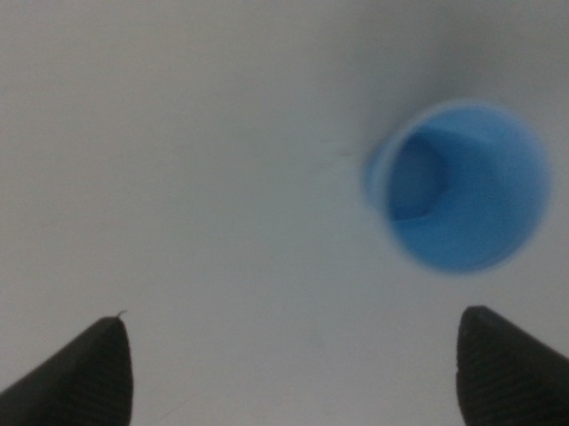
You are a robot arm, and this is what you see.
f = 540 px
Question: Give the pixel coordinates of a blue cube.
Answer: Not in view.

